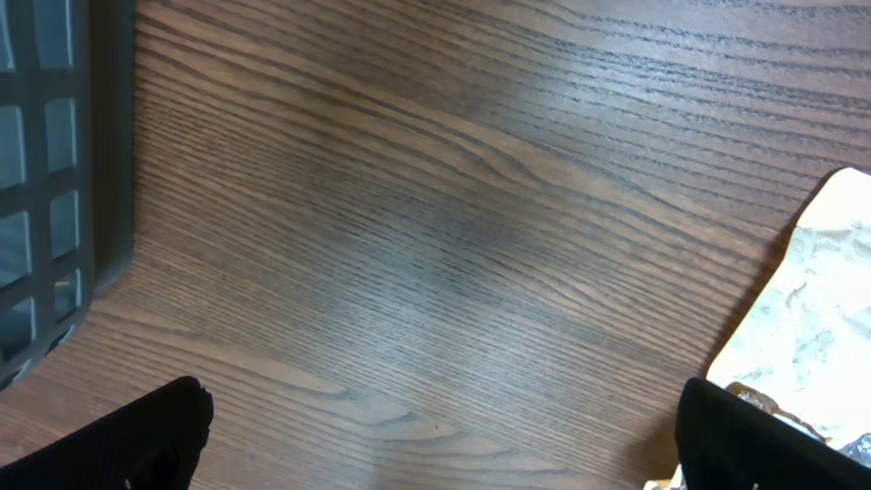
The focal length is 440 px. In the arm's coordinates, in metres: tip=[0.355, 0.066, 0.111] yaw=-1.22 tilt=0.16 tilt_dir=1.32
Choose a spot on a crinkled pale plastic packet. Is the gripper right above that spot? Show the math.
Crinkled pale plastic packet: at (796, 351)
Going straight down, the gripper lands at: (468, 231)
Error right in the picture: about 0.146 m
Error up in the picture: about -0.045 m
Picture right, in the arm's axes = (cos(yaw), sin(yaw)) = (cos(-1.22), sin(-1.22)) = (0.344, -0.939)
Picture up, in the arm's axes = (-sin(yaw), cos(yaw)) = (0.939, 0.344)
Move = error right * picture right + error up * picture up = 0.146 * (0.344, -0.939) + (-0.045) * (0.939, 0.344) = (0.008, -0.153) m
Goal = tip + move = (0.355, 0.066) + (0.008, -0.153) = (0.363, -0.087) m
Distance to move = sqrt(0.008^2 + (-0.153)^2) = 0.153 m
Lined up (within 0.02 m)? 0.153 >= 0.02, so no
